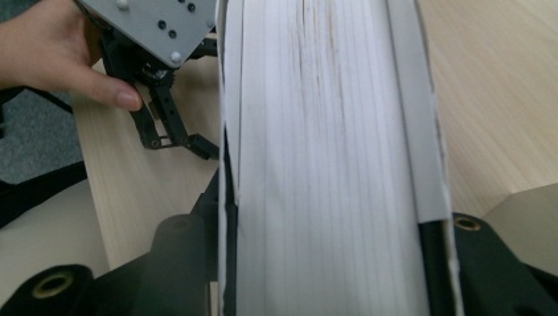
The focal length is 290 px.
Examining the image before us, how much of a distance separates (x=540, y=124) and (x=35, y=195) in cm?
61.6

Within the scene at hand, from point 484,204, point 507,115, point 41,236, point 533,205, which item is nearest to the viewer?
point 533,205

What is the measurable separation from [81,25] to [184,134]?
0.334 feet

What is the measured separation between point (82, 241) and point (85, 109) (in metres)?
0.151

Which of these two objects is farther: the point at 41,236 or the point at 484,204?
the point at 41,236

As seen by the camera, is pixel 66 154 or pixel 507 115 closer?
pixel 507 115

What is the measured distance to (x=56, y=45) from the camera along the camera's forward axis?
192 millimetres

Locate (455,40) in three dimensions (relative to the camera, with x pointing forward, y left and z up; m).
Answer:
(0.307, -0.190, 0.127)

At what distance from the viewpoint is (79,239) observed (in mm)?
325

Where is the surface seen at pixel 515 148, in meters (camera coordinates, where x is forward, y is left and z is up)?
(0.269, -0.223, 0.009)

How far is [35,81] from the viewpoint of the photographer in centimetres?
19.5

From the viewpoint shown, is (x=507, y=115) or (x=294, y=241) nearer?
(x=294, y=241)

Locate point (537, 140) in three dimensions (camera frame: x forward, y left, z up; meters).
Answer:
(0.271, -0.245, 0.016)

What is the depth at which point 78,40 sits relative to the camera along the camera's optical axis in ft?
0.649

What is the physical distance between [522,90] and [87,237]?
1.617ft

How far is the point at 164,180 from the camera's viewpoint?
26.7cm

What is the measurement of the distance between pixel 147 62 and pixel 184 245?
174 millimetres

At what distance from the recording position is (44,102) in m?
1.053

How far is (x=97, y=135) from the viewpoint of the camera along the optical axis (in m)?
0.282

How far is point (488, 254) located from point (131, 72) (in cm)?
22.1

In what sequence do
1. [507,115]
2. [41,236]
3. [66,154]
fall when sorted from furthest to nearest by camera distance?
[66,154] > [41,236] > [507,115]

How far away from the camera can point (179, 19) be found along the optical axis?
172mm

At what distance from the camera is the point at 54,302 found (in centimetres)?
5.3
